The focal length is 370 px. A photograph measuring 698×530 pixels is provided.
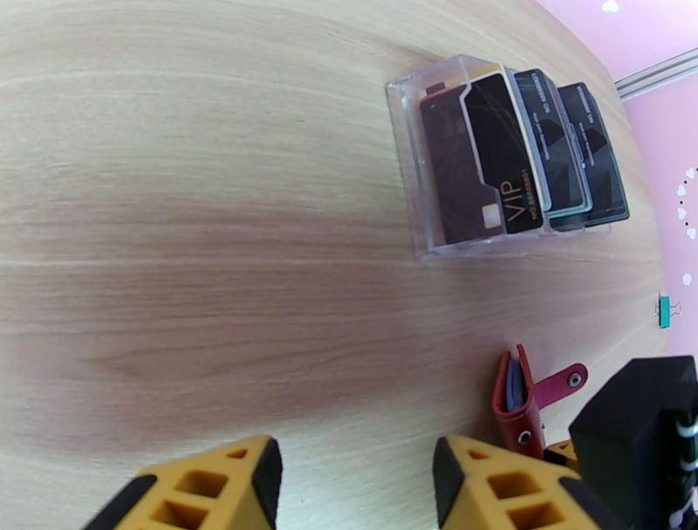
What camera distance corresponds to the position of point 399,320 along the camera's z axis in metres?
0.17

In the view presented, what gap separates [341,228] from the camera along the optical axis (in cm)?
16.7

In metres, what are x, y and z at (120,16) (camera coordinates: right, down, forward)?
(-0.122, -0.135, 0.122)

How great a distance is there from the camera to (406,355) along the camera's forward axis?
0.17m

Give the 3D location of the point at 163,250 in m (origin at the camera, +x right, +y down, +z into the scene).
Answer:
(-0.073, -0.009, 0.129)

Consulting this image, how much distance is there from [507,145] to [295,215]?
0.11 m

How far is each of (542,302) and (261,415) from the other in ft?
0.66

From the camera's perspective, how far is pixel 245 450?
3.10 inches

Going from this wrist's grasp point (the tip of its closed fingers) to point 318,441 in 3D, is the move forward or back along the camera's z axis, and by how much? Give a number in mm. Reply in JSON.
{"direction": "forward", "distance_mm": 57}

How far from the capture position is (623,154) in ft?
1.36

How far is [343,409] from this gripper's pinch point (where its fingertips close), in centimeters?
6.6

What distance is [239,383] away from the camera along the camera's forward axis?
13.6 cm

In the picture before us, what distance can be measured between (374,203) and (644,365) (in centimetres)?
14.1

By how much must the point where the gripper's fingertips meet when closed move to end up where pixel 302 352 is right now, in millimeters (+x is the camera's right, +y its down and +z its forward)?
(-23, -15, 60)

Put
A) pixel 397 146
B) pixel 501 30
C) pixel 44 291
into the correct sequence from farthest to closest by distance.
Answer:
pixel 501 30, pixel 397 146, pixel 44 291

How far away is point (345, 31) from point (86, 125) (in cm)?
15.5

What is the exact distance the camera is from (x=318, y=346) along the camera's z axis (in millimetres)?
154

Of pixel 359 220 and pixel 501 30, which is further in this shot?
pixel 501 30

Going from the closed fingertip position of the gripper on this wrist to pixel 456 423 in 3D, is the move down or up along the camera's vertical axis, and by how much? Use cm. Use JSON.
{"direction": "down", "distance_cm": 3.5}

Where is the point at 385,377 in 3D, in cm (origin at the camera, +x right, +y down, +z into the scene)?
(1.6, 4.9, 16.7)

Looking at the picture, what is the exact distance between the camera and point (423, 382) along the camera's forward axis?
0.582 ft

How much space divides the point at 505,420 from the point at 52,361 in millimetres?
222

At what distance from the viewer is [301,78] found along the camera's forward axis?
0.17m

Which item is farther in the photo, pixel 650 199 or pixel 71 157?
pixel 650 199

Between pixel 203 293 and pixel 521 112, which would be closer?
pixel 203 293

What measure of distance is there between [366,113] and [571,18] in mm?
542

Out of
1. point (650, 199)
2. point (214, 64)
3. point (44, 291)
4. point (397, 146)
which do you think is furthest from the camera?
point (650, 199)
